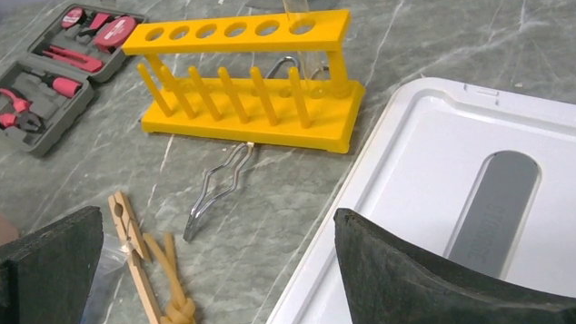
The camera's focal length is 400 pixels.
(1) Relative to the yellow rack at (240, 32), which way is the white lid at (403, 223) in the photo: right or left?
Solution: right
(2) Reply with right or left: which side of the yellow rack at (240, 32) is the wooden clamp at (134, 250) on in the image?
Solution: left
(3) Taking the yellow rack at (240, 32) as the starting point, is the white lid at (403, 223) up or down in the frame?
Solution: down
